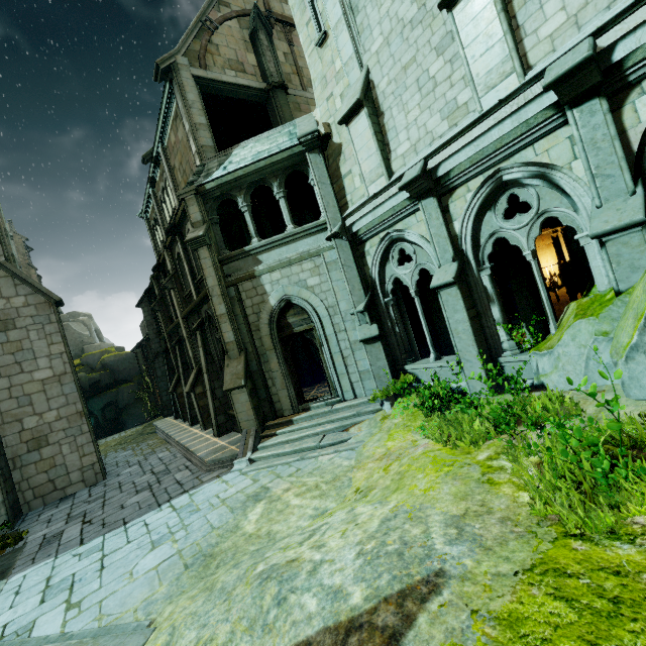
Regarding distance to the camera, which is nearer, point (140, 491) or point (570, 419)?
point (570, 419)

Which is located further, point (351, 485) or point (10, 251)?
point (10, 251)

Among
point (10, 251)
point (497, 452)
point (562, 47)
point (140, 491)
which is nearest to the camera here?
point (497, 452)

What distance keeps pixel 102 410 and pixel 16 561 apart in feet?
135

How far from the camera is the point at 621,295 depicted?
523 cm

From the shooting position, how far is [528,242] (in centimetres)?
688

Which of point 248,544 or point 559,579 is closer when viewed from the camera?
point 559,579

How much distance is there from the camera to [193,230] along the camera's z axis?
37.3ft

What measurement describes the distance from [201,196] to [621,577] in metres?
13.0

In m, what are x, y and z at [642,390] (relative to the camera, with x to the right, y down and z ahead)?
(4.53, 0.95, 4.58)

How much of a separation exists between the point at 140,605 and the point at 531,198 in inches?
399

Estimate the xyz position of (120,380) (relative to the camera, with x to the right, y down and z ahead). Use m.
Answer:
(-27.76, 7.82, 44.31)

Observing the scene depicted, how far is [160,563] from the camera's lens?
19.7 feet

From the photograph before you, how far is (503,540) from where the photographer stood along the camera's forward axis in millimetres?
3285

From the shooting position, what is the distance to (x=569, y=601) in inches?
93.4

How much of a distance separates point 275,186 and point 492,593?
11524mm

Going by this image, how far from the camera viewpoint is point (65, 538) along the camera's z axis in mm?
8461

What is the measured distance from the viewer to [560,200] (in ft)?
20.6

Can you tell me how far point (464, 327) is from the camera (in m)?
7.61

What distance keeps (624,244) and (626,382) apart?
2.15 m

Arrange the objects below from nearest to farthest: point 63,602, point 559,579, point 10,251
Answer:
1. point 559,579
2. point 63,602
3. point 10,251

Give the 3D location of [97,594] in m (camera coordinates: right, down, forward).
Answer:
(-3.97, 4.77, 5.69)

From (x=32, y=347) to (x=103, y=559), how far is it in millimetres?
9718
